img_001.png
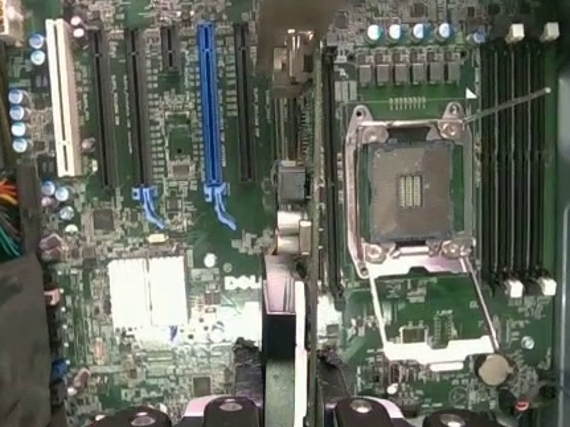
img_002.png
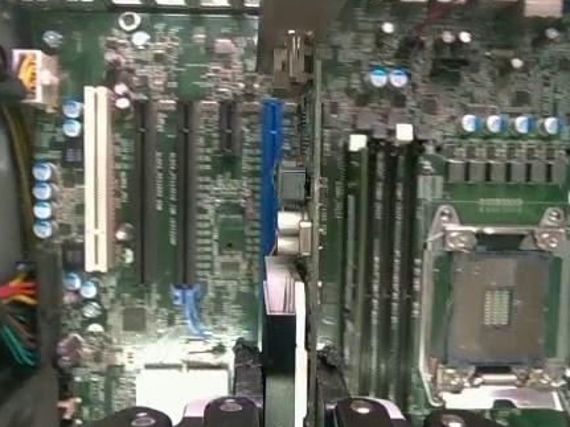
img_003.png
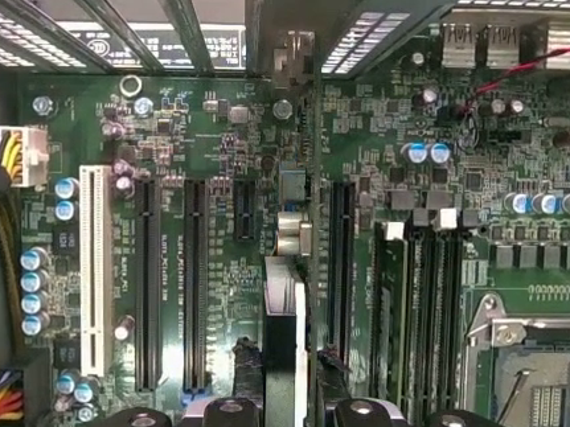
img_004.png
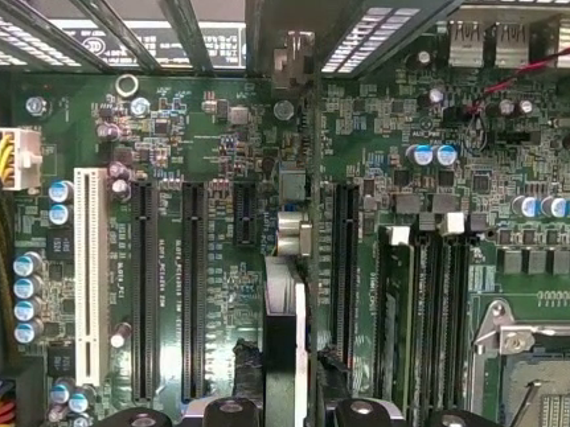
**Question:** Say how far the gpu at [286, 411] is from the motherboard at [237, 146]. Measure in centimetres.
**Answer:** 11.3

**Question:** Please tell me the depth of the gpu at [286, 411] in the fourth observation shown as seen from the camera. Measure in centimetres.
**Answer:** 13.3

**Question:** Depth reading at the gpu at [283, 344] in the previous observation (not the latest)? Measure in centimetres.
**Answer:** 13.2

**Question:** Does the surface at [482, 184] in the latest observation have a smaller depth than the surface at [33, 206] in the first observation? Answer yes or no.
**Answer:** yes

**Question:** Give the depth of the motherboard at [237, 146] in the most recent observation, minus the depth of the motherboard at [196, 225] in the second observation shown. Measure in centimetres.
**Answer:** -4.3

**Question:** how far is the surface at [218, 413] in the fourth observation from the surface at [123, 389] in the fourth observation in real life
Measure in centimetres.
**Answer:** 12.8

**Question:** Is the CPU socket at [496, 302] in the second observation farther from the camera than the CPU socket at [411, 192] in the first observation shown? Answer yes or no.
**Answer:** no

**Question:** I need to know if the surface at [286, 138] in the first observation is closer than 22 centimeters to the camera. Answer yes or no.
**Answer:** no

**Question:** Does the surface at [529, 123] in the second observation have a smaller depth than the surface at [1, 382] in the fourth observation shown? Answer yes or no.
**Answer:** no

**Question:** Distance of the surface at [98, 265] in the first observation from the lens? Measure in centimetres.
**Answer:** 30.5

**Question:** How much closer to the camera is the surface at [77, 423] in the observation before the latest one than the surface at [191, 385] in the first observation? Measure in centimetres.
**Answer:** 9.5

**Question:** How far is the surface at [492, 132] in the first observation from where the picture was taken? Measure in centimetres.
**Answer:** 31.3

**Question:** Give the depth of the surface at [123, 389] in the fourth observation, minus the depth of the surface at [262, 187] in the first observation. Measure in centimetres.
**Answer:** -9.1

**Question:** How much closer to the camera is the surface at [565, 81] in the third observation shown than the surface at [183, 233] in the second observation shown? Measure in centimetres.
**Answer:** 4.4

